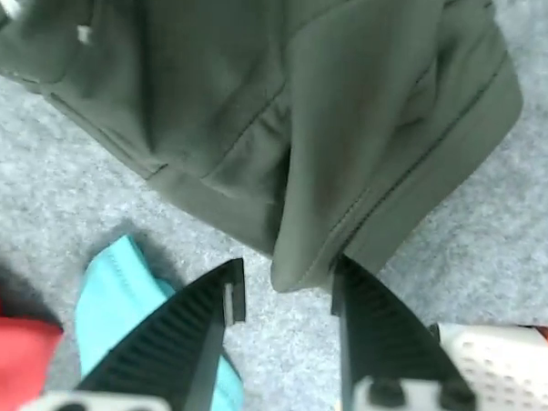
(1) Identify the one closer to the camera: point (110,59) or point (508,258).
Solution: That would be point (110,59).
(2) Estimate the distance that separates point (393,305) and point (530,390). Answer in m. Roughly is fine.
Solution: Just about 0.16 m.
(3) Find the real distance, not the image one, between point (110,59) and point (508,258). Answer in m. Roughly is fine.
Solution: Somewhere around 0.19 m.
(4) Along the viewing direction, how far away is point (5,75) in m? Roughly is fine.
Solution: The camera is 0.13 m from point (5,75).
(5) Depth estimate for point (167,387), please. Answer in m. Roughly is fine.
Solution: Looks like 0.08 m.
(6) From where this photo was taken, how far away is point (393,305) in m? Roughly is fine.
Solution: The depth is 0.11 m.
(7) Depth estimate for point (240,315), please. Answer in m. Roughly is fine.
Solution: Its depth is about 0.12 m.
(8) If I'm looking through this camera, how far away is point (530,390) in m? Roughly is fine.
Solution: Point (530,390) sits about 0.21 m away.
